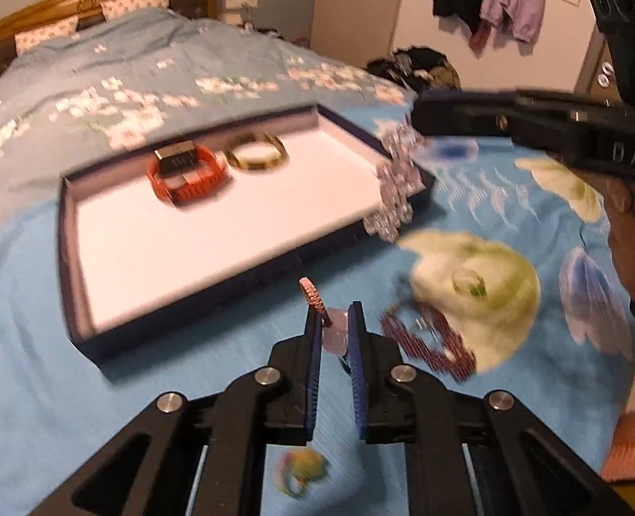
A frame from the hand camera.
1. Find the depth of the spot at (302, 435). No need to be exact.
Its depth is about 3 inches.
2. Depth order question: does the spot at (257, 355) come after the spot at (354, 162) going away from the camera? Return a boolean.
False
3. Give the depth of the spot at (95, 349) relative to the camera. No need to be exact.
The spot at (95, 349) sits about 6 inches away.
